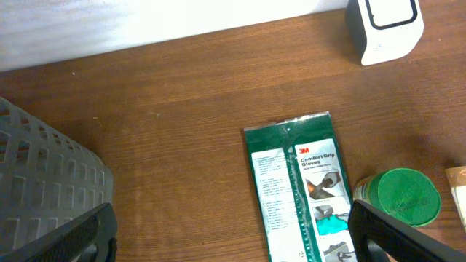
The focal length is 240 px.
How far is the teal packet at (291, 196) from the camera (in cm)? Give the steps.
Physical span ~ 13.2 cm
Endpoints: (259, 203), (347, 184)
Apparent span = sqrt((347 - 259)**2 + (203 - 184)**2) = 90 px
Distance = focal length * physical span / apparent span = 240 * 13.2 / 90 = 35.2 cm
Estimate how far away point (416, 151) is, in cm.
36.4
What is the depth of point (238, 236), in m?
0.352
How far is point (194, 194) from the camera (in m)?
0.381
